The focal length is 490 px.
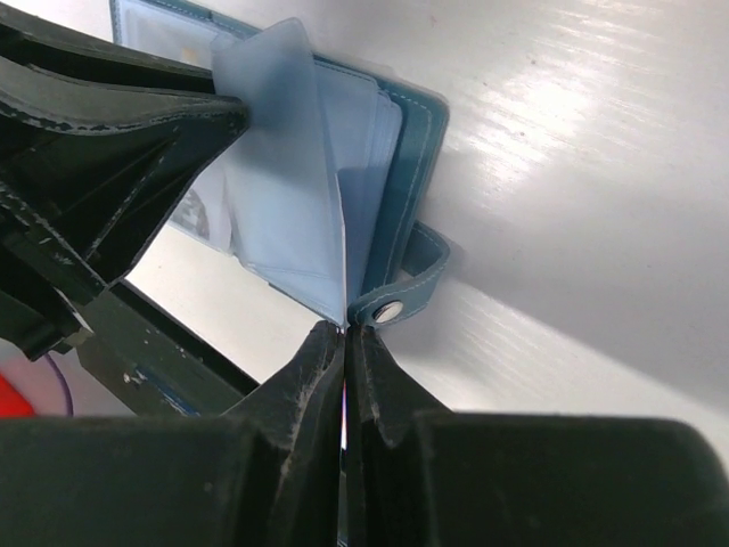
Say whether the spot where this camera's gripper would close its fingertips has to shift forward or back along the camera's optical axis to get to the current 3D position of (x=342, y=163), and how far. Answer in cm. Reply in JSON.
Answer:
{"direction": "forward", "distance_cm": 2.1}

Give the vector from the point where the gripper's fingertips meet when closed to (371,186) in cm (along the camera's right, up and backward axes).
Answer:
(0.8, 4.7, -1.7)

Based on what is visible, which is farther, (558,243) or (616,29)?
(558,243)

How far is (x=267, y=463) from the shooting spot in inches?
1.53

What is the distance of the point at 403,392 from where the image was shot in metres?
0.089

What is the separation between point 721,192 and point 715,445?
77 millimetres

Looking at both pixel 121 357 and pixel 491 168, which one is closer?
pixel 491 168

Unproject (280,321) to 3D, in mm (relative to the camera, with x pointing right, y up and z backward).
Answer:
(-42, -24, -243)

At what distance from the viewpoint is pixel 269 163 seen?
0.187m

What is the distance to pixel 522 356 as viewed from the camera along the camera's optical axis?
17.0 cm

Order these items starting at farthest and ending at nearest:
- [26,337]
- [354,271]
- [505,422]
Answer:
[354,271], [26,337], [505,422]

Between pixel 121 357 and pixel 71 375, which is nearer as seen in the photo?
pixel 121 357

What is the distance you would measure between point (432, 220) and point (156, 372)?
0.277m

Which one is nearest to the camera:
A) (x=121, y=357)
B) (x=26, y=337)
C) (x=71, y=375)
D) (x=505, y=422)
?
(x=505, y=422)

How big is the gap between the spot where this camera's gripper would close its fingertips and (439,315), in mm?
47

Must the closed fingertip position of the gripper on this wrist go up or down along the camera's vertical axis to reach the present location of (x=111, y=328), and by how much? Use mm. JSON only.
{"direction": "down", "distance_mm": 25}

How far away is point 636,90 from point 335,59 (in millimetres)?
90

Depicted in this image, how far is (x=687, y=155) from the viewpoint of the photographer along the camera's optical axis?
0.387 feet

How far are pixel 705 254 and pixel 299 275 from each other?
14.3cm

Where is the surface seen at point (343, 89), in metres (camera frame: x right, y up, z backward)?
(-0.007, 0.060, -0.158)

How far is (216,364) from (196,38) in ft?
0.645

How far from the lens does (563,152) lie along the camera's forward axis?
134mm

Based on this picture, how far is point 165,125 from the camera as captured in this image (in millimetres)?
143

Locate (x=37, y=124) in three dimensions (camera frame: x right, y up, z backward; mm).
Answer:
(-66, 30, -97)

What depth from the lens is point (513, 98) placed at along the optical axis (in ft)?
0.442

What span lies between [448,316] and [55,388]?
551mm

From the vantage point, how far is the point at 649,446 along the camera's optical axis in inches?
1.30
